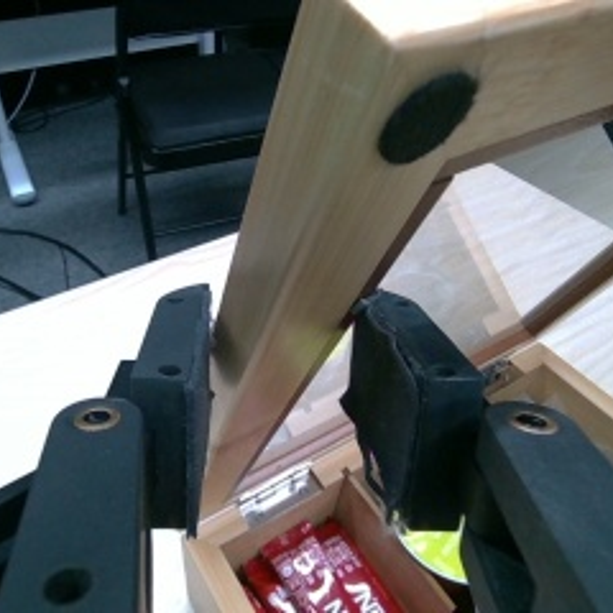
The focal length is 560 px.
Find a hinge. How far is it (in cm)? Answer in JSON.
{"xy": [261, 504], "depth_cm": 24.4}
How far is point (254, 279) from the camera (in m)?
0.08
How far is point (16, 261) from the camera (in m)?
1.45
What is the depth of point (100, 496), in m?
0.06
